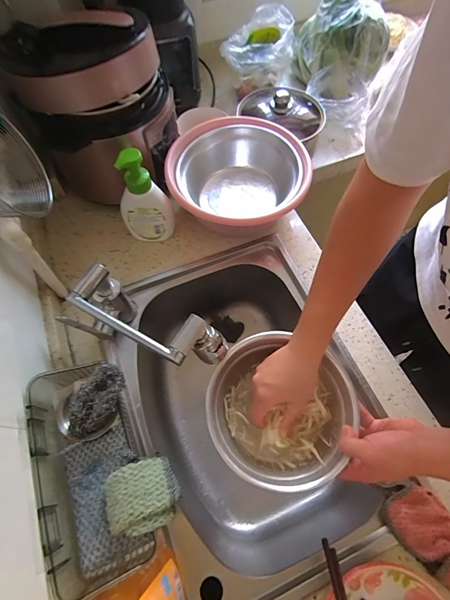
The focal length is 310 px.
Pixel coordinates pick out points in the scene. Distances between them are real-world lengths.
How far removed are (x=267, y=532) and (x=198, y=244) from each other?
1.879 ft

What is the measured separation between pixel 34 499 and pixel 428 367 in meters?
0.610

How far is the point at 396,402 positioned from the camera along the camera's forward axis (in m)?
0.532

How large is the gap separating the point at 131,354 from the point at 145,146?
38.9 centimetres

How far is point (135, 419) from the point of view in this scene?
0.531 metres

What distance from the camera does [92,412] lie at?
1.246ft

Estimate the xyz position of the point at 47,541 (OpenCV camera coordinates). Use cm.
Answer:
(-18.7, 25.5, 33.1)

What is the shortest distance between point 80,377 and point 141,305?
202 millimetres

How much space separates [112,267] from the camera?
65.0 centimetres

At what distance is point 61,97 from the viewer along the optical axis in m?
0.503

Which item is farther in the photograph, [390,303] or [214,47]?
[214,47]

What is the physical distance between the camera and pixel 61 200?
2.330 ft

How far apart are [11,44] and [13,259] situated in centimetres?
35.9

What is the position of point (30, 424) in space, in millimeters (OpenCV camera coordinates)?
(-234, 149, 377)

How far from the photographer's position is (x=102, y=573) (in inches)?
14.16

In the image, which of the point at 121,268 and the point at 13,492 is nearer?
the point at 13,492

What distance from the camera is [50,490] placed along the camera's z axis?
0.377m

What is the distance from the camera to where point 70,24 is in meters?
0.497

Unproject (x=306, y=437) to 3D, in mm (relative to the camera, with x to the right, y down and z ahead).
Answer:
(121, 204, 467)

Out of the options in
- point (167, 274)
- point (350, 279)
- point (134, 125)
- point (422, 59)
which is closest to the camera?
point (422, 59)

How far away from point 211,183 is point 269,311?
0.339m

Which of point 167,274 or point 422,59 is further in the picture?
point 167,274

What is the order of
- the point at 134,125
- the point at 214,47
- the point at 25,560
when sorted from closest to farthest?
1. the point at 25,560
2. the point at 134,125
3. the point at 214,47
